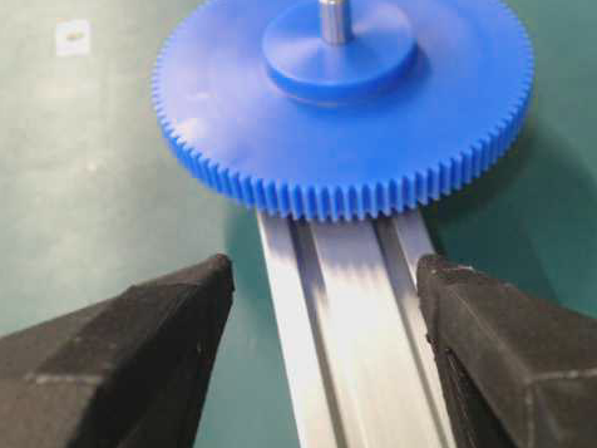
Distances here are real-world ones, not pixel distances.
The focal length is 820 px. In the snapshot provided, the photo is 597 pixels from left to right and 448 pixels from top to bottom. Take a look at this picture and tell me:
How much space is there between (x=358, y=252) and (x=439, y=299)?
0.499 feet

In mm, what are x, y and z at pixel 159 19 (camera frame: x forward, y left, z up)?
(456, 76, 112)

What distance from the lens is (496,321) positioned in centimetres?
11.5

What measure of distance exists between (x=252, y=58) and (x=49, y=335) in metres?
0.240

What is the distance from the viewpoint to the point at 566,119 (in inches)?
14.23

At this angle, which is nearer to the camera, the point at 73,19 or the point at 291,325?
the point at 291,325

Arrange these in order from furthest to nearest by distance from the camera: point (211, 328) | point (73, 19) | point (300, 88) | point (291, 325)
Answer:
1. point (73, 19)
2. point (300, 88)
3. point (291, 325)
4. point (211, 328)

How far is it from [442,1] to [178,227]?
0.144 metres

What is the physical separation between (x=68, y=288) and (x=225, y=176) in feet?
0.282

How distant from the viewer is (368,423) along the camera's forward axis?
24.8 centimetres

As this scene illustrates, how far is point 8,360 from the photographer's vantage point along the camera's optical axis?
0.092 metres

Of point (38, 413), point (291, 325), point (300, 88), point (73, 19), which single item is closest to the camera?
point (38, 413)

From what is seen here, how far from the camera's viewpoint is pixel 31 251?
0.343m

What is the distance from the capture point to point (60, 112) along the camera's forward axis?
407 millimetres

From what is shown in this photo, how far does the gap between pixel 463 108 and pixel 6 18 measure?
29.7 cm

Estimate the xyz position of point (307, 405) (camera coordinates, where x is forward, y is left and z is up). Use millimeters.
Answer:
(251, -3, -56)

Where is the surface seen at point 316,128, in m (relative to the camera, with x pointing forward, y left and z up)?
(0.298, -0.007, 0.035)

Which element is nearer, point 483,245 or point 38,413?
point 38,413

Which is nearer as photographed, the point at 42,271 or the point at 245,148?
the point at 245,148

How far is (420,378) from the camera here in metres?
0.262

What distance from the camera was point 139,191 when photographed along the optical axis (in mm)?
361

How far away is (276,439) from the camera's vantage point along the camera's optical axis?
10.55 inches

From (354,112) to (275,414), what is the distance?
0.113 metres
